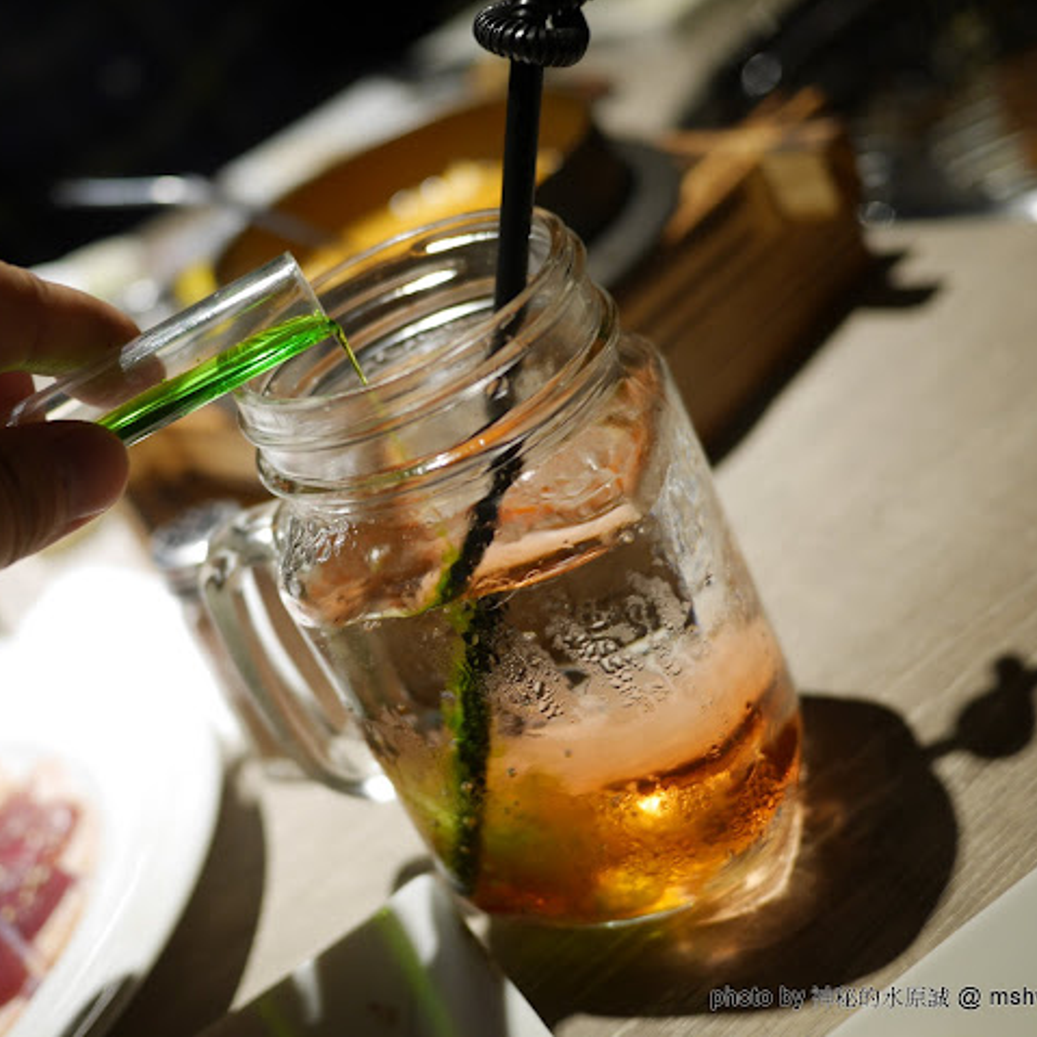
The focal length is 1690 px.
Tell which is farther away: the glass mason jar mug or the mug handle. mug handle
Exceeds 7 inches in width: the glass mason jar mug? Nope.
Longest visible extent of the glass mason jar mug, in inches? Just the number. 4.9
